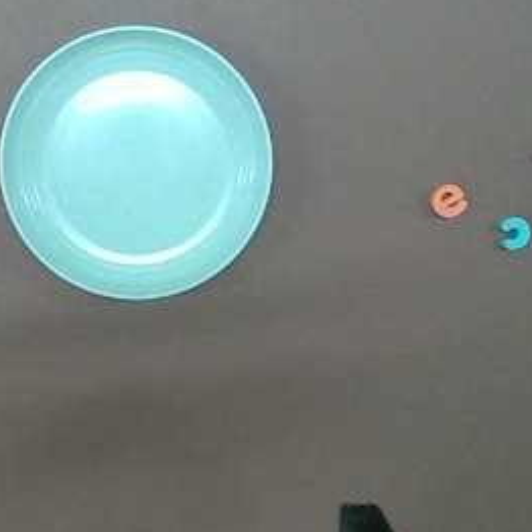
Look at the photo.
true width of the plate seen at (137, 155): 19.6 centimeters
camera range to the plate seen at (137, 155): 58.8 centimeters
